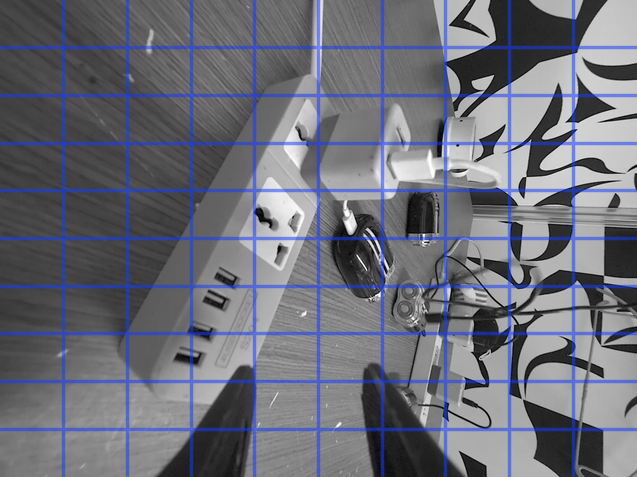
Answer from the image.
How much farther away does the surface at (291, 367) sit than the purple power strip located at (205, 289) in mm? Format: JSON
{"value_mm": 96}
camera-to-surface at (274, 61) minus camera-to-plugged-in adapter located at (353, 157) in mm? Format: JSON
{"value_mm": 34}
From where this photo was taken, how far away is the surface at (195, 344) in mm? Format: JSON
{"value_mm": 103}
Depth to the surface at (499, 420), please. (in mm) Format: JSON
{"value_mm": 704}
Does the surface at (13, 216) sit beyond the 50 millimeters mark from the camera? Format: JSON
{"value": true}
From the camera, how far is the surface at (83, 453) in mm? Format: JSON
{"value_mm": 101}
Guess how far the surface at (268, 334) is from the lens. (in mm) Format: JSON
{"value_mm": 177}
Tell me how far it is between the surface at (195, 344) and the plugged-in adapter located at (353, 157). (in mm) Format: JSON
{"value_mm": 100}
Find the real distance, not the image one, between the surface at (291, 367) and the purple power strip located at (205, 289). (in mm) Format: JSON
{"value_mm": 122}
